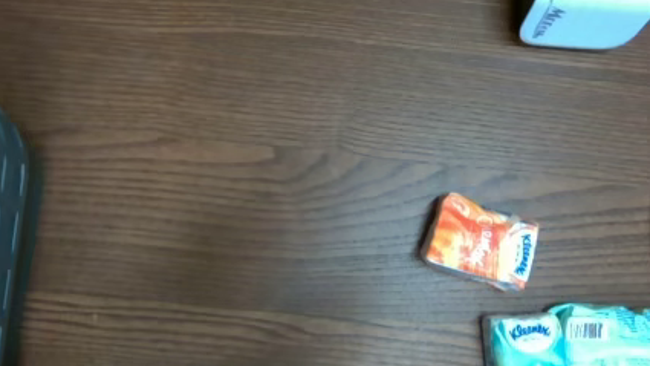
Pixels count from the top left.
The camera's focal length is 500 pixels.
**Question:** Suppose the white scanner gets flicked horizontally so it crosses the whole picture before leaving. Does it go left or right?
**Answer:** Left

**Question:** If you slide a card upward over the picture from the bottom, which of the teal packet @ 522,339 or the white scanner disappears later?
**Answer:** The white scanner

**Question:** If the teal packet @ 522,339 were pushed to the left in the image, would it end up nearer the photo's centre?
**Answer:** Yes

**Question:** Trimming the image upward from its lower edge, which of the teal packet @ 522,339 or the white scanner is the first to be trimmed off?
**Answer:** The teal packet

